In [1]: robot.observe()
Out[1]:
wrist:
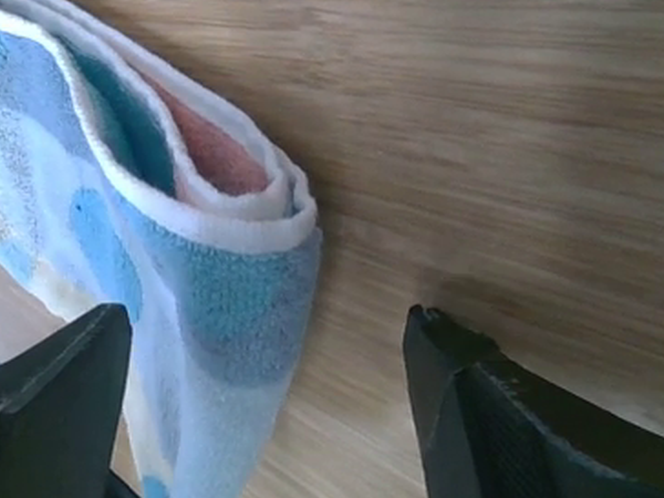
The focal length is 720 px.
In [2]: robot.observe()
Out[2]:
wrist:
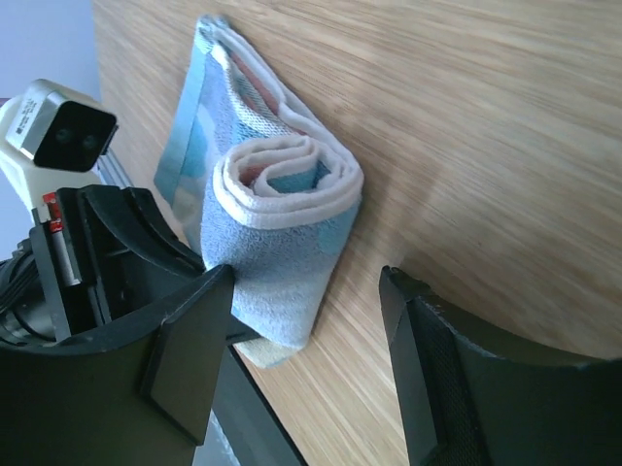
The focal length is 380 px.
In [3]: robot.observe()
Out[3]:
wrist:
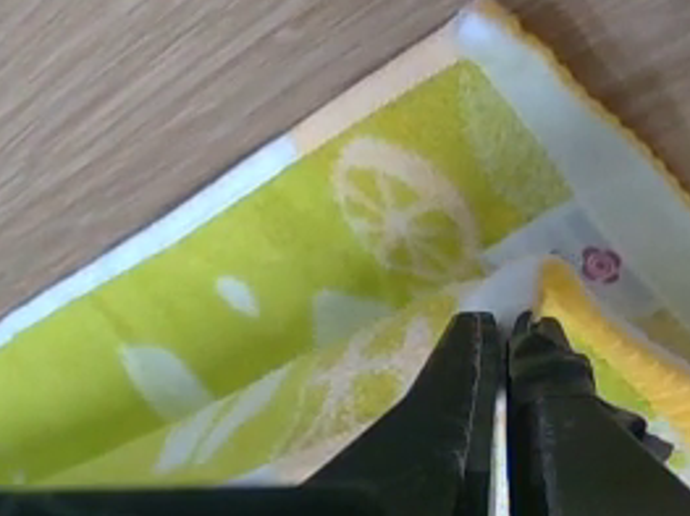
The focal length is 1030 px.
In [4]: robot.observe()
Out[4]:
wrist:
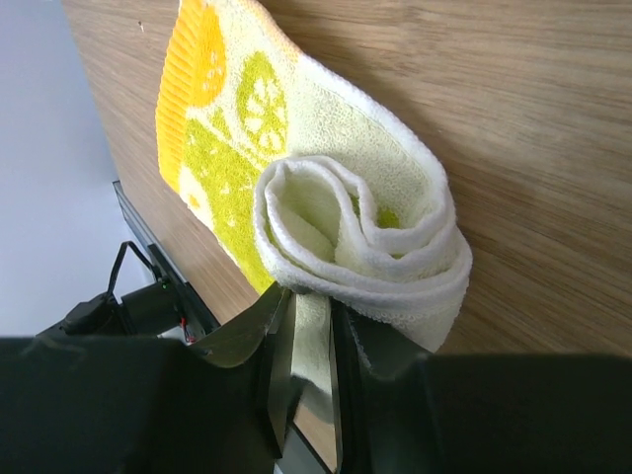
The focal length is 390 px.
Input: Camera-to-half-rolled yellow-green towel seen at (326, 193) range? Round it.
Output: 12 centimeters.
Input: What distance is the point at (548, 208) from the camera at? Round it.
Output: 8 centimeters.
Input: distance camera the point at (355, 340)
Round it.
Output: 8 centimeters.
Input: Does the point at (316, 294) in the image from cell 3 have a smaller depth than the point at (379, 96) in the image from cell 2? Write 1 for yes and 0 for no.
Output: 0
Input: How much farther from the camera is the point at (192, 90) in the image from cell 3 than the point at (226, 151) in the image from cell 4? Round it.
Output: 8 centimeters.
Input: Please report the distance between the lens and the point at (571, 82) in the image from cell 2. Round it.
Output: 9 centimeters.
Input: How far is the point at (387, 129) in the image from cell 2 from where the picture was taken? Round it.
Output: 14 centimeters.
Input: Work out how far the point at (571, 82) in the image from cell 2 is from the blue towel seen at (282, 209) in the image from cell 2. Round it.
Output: 9 centimeters.
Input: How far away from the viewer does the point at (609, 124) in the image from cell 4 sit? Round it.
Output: 7 centimeters.
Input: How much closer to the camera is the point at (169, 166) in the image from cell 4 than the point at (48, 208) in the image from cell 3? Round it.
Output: 10 centimeters.
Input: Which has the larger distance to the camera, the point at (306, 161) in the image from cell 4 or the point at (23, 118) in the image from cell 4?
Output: The point at (23, 118) in the image from cell 4.
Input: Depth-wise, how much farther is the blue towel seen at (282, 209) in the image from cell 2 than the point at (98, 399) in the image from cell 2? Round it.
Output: 7 centimeters.
